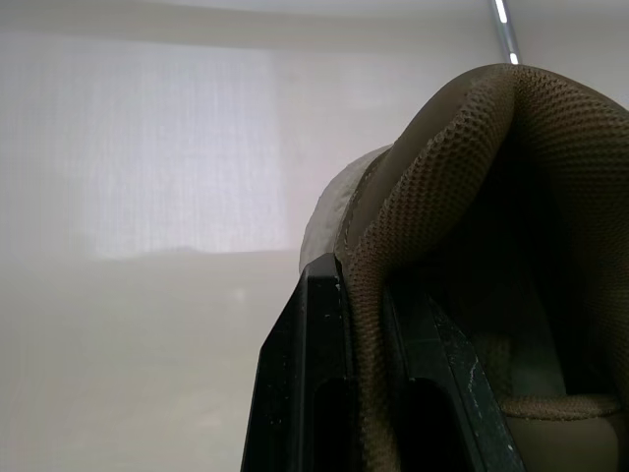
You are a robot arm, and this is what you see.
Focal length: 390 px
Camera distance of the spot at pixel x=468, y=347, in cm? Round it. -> Depth: 6 centimetres.
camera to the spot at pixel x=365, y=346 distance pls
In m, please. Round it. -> 0.07 metres, roughly.
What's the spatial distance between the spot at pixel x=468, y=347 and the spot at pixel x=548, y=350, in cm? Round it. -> roughly 5 centimetres
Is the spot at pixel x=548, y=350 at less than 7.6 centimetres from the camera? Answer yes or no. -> no
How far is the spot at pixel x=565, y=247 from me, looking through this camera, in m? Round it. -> It's 0.09 metres away.
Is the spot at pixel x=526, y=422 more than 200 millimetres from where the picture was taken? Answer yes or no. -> no
